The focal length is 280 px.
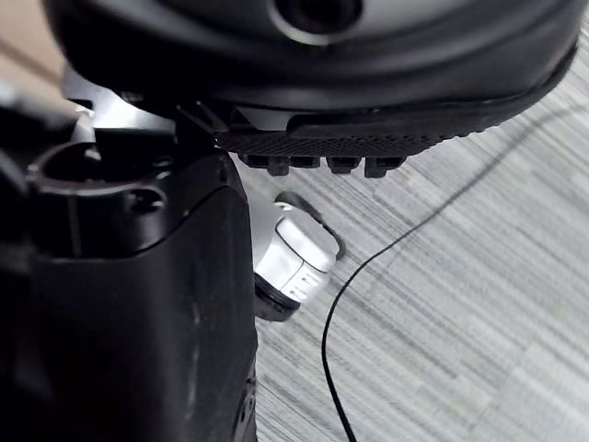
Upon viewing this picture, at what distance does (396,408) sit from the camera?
62.5 cm

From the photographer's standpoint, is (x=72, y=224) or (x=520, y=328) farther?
(x=520, y=328)

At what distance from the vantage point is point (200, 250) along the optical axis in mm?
57

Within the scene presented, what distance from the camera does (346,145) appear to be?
0.255 feet

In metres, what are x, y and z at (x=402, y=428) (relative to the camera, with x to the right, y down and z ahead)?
(0.227, 0.458, 0.624)

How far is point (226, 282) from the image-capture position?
0.067m

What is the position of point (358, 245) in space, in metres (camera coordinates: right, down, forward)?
(0.129, 0.044, 0.628)

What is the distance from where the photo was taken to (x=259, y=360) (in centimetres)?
64.2

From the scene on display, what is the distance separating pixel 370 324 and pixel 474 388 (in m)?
0.270

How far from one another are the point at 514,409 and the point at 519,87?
84.1 centimetres

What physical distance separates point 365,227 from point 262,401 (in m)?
0.469

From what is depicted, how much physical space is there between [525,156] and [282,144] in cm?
74.7

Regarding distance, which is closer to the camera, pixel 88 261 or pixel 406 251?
pixel 88 261

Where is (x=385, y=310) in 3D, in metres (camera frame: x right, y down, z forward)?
(0.189, 0.192, 0.626)

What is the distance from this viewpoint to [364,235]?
0.627 m

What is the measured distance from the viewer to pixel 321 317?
634 mm

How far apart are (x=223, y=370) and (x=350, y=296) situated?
1.937ft

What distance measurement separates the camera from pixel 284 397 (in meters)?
0.639

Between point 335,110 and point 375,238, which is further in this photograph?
point 375,238

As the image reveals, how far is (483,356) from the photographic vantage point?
618mm

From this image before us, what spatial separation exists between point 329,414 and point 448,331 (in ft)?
1.090
